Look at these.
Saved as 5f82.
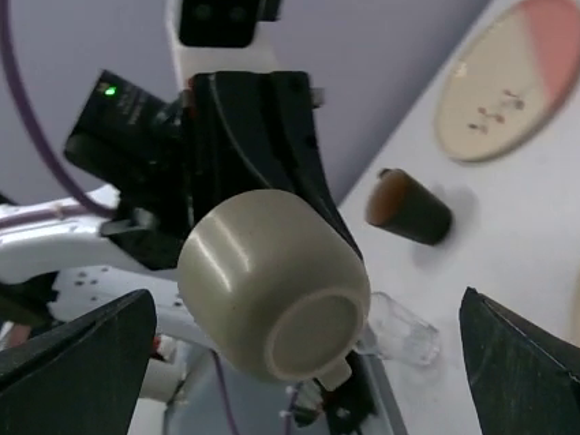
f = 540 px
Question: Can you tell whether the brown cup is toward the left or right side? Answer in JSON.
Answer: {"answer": "right"}

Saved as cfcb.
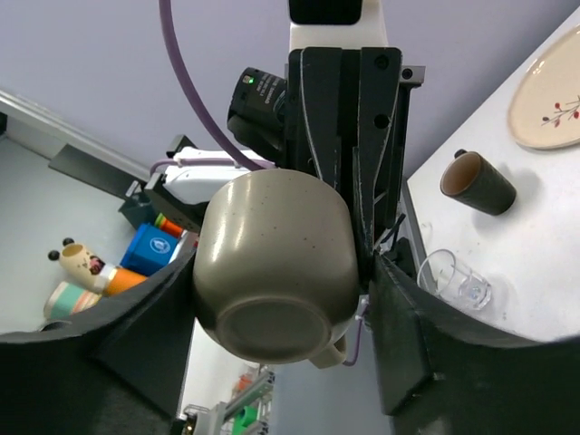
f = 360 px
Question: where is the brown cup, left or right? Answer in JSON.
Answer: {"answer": "right"}

